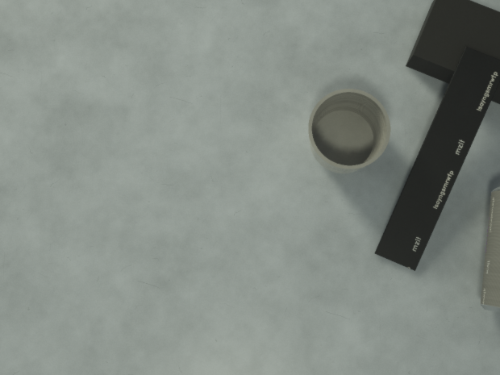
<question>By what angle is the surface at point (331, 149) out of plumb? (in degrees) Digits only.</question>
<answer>90</answer>
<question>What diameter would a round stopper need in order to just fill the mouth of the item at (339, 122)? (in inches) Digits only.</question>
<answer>2.9</answer>
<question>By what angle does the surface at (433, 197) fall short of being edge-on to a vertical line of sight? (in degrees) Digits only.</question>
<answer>79</answer>
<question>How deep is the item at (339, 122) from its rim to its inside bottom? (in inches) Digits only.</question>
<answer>2.3</answer>
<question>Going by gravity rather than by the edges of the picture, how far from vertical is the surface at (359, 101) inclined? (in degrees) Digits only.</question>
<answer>4</answer>
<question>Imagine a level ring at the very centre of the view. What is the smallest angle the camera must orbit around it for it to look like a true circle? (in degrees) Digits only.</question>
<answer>7</answer>
